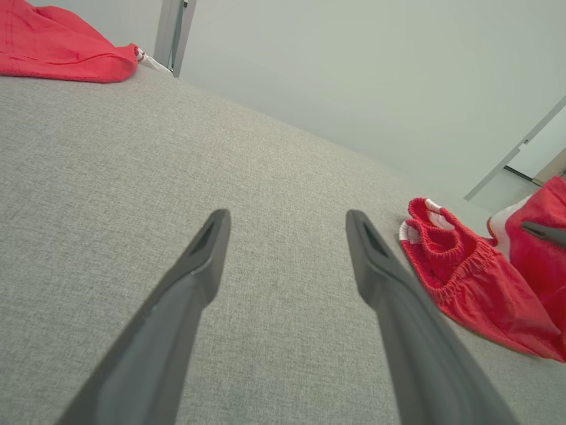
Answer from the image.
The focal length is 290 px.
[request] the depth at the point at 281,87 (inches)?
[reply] 27.6 inches
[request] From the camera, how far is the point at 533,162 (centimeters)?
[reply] 299.2 centimeters
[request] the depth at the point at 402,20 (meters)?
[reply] 0.608 meters
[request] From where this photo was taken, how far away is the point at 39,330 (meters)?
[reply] 0.138 meters
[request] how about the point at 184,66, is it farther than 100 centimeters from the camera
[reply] no
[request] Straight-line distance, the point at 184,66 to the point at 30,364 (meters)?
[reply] 0.694 meters
